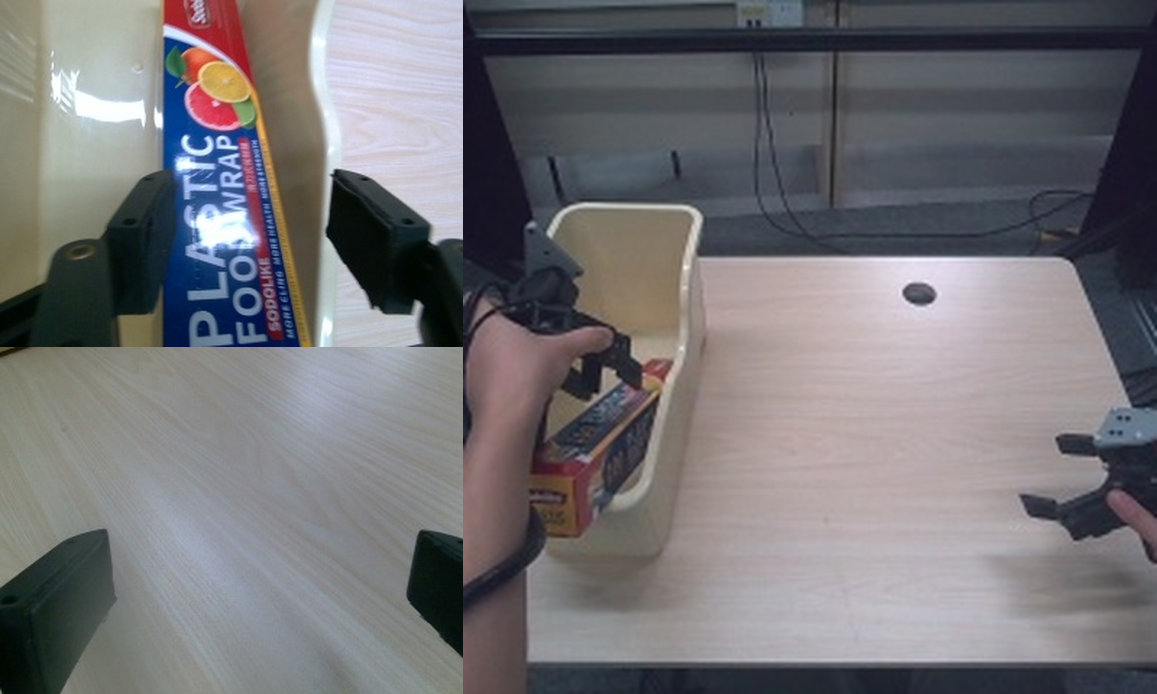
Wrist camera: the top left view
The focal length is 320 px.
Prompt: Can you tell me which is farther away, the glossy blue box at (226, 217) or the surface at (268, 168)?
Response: That's the surface at (268, 168).

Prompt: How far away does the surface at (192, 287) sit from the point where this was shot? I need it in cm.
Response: Around 8.8 cm.

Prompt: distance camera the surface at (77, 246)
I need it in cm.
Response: Close to 6.6 cm.

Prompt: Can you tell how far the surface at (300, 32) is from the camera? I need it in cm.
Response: 15.6 cm, roughly.

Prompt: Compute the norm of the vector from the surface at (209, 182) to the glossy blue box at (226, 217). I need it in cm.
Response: About 1.5 cm apart.

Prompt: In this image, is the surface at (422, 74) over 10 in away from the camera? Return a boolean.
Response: True

